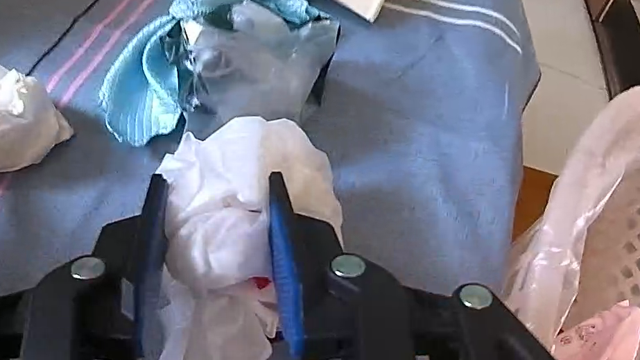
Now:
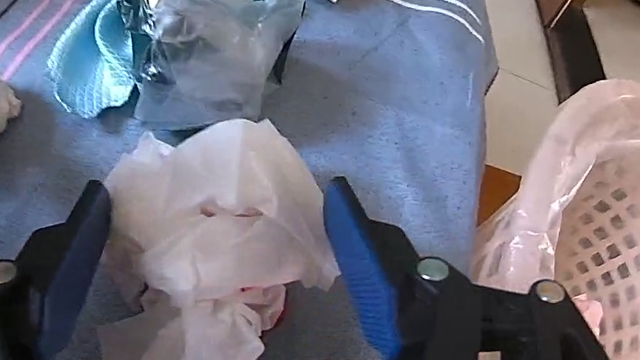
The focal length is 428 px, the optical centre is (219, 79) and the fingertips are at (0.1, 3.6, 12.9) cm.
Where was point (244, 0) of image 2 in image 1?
[279, 31]
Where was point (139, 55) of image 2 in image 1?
[183, 87]
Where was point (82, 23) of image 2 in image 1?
[130, 55]
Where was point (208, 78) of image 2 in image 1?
[247, 107]
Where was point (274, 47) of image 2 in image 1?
[309, 74]
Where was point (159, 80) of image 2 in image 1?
[201, 110]
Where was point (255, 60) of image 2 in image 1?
[290, 89]
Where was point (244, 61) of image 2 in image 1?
[280, 90]
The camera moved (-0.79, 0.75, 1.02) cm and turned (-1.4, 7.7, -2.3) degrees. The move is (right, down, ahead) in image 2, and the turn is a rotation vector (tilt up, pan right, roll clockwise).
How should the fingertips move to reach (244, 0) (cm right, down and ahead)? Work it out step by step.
Match in image 1: (279, 31)
Lens distortion: small
Without the rotation = (279, 31) rotated by (1.4, -7.7, 2.3) degrees = (223, 22)
Disparity in y = 22 - 0 = 22 px
Pixels from centre = 22 - 79 = -57 px
Depth = (focal length * move down - pixels from centre * move ahead) / disparity = (428 * 0.75 - (-57) * 1.02) / 22 = (321 - (-58.14)) / 22 = 379.14 / 22 = 17.2 cm
Right of the camera = (x - centre x) * depth / focal length = (244 - 219) * 17.2 / 428 = 1.0 cm
Down from the camera = (y - centre y) * depth / focal length = (0 - 79) * 17.2 / 428 = -3.2 cm
Offset = (right, down, depth) - fingertips = (1.0, -3.2, 17.2) - (0.1, 3.6, 12.9) = (0.9, -6.8, 4.3) cm
If I closed now, would that point be between the fingertips? no
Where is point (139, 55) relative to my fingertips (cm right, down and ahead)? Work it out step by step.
Match in image 1: (183, 87)
Lens distortion: small
Without the rotation = (183, 87) rotated by (1.4, -7.7, 2.3) degrees = (124, 74)
Disparity in y = 74 - 55 = 19 px
Pixels from centre = 74 - 79 = -5 px
Depth = (focal length * move down - pixels from centre * move ahead) / disparity = (428 * 0.75 - (-5) * 1.02) / 19 = (321 - (-5.1)) / 19 = 326.1 / 19 = 17.2 cm
Right of the camera = (x - centre x) * depth / focal length = (139 - 219) * 17.2 / 428 = -3.2 cm
Down from the camera = (y - centre y) * depth / focal length = (55 - 79) * 17.2 / 428 = -1.0 cm
Offset = (right, down, depth) - fingertips = (-3.2, -1.0, 17.2) - (0.1, 3.6, 12.9) = (-3.3, -4.6, 4.3) cm
If I closed now, would that point be between the fingertips? no
